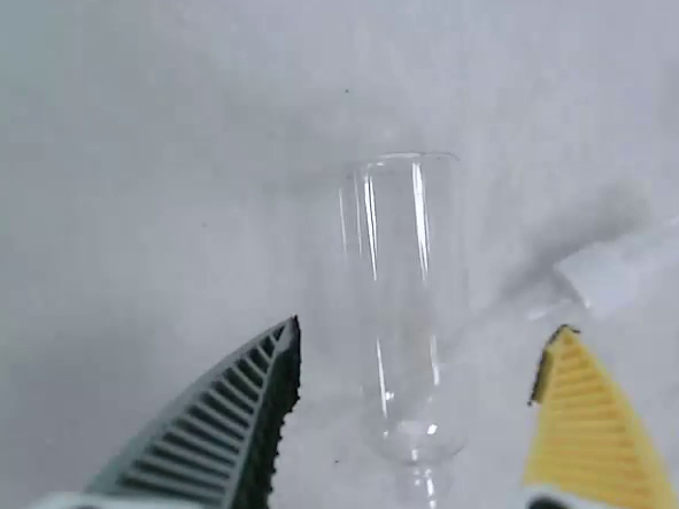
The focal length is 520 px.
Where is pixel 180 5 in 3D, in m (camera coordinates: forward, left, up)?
(0.178, 0.054, 0.085)

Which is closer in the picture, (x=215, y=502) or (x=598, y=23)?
(x=215, y=502)

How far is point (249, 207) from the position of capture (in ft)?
0.60

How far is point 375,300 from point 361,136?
58mm

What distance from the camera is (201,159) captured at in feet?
0.60

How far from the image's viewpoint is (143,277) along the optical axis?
18.5 centimetres

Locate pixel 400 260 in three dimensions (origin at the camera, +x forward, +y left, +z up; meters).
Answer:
(0.182, -0.021, -0.002)

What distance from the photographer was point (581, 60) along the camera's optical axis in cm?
17.7

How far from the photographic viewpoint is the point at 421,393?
0.607 ft

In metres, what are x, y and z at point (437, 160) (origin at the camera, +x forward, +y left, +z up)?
(0.179, -0.034, 0.033)

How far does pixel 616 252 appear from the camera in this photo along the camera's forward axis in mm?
180

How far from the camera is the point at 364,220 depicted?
7.14 inches

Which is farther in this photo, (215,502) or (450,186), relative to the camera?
(450,186)

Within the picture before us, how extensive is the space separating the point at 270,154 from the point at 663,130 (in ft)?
0.44

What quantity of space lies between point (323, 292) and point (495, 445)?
0.08m

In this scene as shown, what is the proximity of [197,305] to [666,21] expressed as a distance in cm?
19.0

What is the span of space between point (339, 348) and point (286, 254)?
38 millimetres

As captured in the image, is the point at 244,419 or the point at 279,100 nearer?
the point at 244,419

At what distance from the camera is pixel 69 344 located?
188 millimetres

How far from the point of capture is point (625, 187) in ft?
0.59
